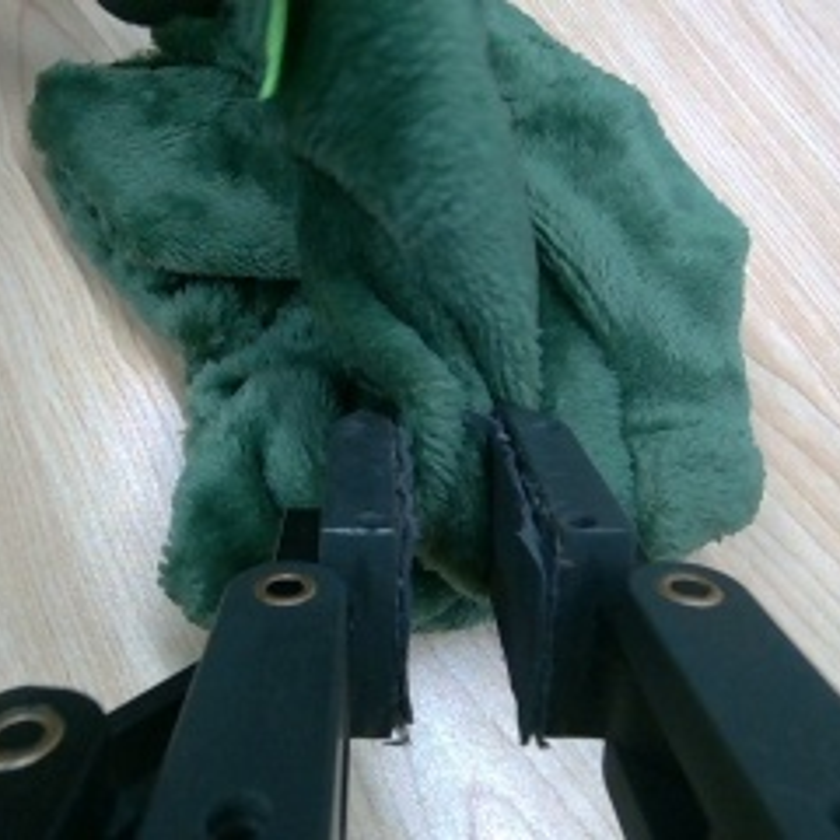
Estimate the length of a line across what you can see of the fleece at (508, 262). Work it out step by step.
Actual size ≈ 11.7 cm
Endpoints: (188, 356), (718, 202)
Apparent size = √((718 − 188)² + (356 − 202)²) = 552 px
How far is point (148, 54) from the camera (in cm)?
18.0
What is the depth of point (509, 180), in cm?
10.6
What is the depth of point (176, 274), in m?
0.156
